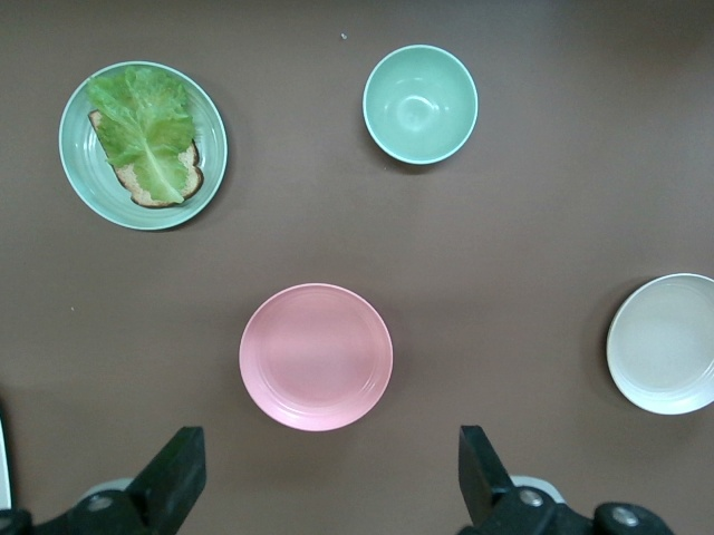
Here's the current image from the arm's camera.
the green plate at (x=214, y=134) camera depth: 54 centimetres.
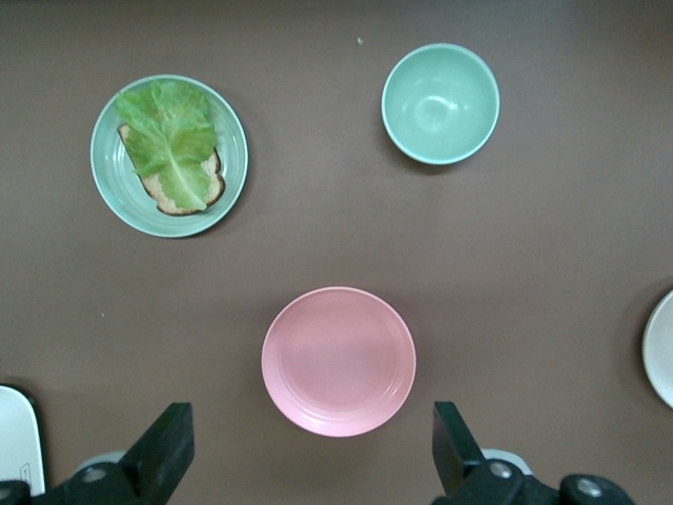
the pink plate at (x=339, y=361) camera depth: 55 centimetres.
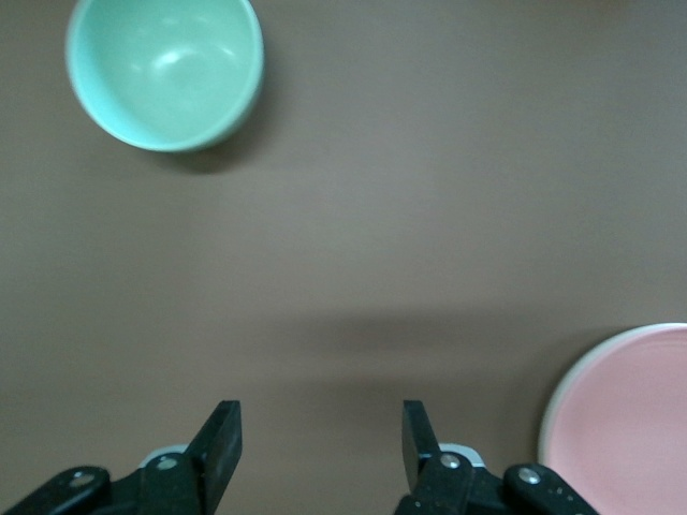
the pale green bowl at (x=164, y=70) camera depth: 33 centimetres.
